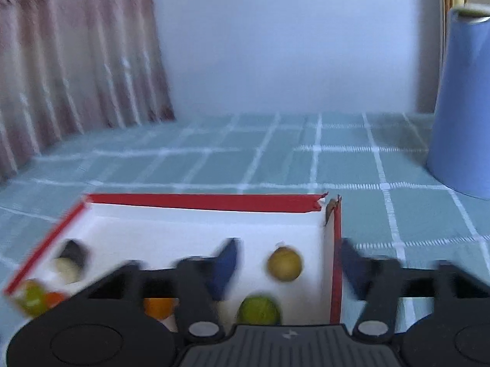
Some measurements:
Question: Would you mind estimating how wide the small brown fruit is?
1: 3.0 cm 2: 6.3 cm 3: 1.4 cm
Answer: 1: 3.0 cm

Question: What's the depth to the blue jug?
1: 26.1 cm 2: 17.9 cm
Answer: 1: 26.1 cm

